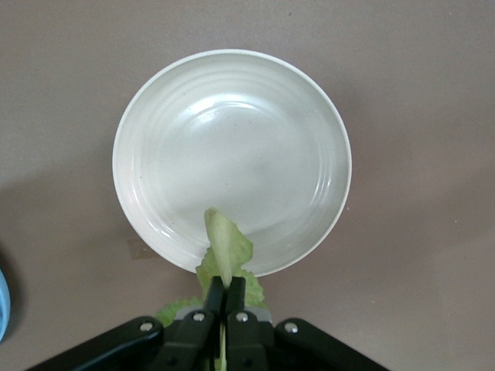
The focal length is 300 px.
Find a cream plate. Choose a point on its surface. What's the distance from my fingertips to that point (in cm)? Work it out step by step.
Where the fingertips would meet: at (229, 295), depth ≈ 16.4 cm
Cream plate: at (229, 131), depth ≈ 26.0 cm
Forward = object depth − fingertip depth = 26.0 − 16.4 = 9.6 cm
Right of the fingertips ≈ -0.7 cm
Down from the fingertips ≈ -10.8 cm
Total distance = √(forward² + right² + down²) = √(9.6² + (-0.7)² + (-10.8)²) = 14.5 cm
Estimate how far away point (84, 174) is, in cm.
27.7
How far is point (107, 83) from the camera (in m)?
0.252
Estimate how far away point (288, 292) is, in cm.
32.2
